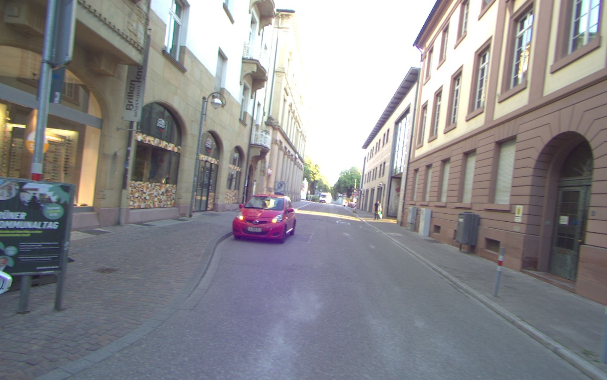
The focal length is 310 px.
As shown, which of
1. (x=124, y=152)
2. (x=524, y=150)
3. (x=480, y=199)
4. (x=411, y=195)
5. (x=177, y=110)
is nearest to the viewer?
(x=124, y=152)

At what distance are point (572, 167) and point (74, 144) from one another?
1358cm

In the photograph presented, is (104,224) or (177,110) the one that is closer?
(104,224)

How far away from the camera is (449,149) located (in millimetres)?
15704

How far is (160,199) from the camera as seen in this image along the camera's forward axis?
10777 millimetres

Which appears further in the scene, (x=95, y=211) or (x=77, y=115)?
(x=95, y=211)

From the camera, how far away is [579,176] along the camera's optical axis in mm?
9047

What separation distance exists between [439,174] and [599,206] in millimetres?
10192

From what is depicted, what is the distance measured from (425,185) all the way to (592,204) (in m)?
12.6

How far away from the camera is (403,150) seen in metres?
27.7

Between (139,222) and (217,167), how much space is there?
22.7ft

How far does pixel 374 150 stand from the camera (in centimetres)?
4580

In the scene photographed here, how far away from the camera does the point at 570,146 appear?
8.35 m

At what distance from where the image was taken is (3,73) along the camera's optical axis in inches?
309

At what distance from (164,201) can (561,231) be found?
41.4ft

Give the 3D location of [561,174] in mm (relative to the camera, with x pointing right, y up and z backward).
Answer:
(7195, 665, -8749)

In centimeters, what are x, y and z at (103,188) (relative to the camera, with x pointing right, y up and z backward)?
(-502, 24, -778)

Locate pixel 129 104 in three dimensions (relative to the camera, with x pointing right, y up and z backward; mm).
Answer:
(-4471, 2294, -7961)

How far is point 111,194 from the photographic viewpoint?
805 centimetres

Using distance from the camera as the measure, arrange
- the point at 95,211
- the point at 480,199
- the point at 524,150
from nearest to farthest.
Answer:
the point at 95,211, the point at 524,150, the point at 480,199

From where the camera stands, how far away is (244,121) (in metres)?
19.0

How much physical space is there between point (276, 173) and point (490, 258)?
2478 centimetres
